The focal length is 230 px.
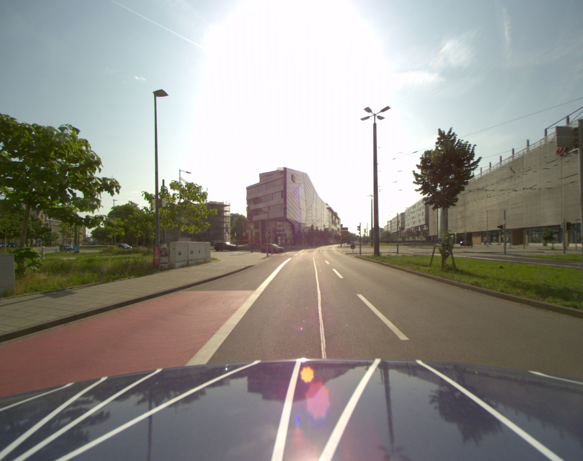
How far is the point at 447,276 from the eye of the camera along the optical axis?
8564 millimetres

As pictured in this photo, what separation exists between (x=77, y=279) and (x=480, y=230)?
96644 mm

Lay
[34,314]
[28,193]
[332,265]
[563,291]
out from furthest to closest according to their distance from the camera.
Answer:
1. [332,265]
2. [28,193]
3. [563,291]
4. [34,314]

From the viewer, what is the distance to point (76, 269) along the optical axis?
1027cm

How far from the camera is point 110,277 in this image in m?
10.2

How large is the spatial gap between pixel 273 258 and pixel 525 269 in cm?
1819

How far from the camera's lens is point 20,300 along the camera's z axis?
6.51 meters

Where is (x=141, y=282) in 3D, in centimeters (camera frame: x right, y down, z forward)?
(-581, 205, 918)

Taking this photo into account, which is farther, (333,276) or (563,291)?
(333,276)

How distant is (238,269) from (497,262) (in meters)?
17.5

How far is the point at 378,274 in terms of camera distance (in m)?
10.6

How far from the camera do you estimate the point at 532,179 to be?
175 feet

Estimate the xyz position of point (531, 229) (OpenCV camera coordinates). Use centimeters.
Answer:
(5634, -23, 5247)

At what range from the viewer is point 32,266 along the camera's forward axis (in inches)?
333

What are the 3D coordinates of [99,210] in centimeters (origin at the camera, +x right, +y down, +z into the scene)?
(-750, -75, 946)

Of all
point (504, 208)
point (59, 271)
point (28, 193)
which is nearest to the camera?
point (28, 193)

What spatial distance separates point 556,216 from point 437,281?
2412 inches

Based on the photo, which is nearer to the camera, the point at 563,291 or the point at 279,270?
the point at 563,291

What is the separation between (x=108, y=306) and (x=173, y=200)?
41.4 feet

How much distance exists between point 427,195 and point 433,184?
1266 mm

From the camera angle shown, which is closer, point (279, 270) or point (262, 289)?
point (262, 289)

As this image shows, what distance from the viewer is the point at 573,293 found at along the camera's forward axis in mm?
5747

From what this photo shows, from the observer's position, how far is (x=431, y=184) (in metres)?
10.5
